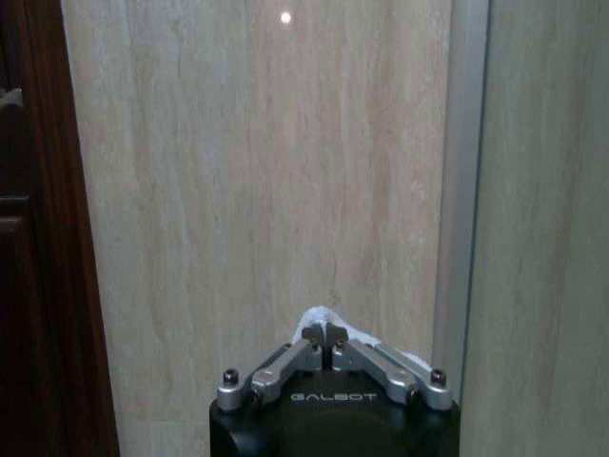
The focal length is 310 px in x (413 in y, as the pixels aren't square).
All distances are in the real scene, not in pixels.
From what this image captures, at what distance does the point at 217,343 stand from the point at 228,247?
0.117 metres

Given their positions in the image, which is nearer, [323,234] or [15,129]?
[323,234]

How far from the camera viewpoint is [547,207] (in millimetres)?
426

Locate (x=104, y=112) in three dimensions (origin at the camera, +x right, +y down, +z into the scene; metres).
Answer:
(-0.285, -0.128, 0.426)

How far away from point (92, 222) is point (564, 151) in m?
0.671

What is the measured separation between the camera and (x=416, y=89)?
15.93 inches

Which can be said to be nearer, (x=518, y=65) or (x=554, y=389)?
(x=518, y=65)

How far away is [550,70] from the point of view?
39.6 cm

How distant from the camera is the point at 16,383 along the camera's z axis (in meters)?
0.626

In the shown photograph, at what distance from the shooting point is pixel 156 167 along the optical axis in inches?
17.11

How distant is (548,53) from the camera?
392 millimetres

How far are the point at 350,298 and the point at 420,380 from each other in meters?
0.325

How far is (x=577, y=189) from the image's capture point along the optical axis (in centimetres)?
42.1

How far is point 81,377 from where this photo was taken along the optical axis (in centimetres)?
47.4

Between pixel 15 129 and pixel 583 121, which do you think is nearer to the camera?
pixel 583 121

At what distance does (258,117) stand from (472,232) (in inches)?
11.93

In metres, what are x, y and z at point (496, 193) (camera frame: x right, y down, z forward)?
(0.261, -0.043, 0.422)

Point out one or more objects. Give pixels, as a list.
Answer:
- towel [317,316]
